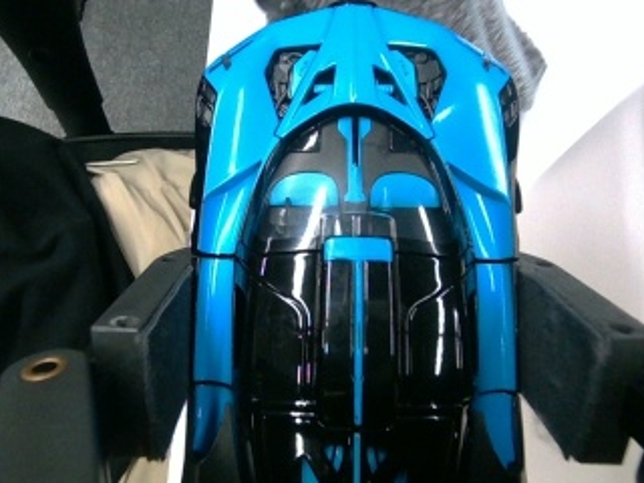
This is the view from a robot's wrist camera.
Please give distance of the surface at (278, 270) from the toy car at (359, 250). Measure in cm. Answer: about 1.5 cm
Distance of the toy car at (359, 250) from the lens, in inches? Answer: about 3.1 in
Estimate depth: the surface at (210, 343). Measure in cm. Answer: about 8.0 cm
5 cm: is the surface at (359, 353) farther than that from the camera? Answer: yes
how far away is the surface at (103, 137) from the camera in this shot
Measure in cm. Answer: about 48.9 cm
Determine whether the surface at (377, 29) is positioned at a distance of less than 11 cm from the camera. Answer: yes
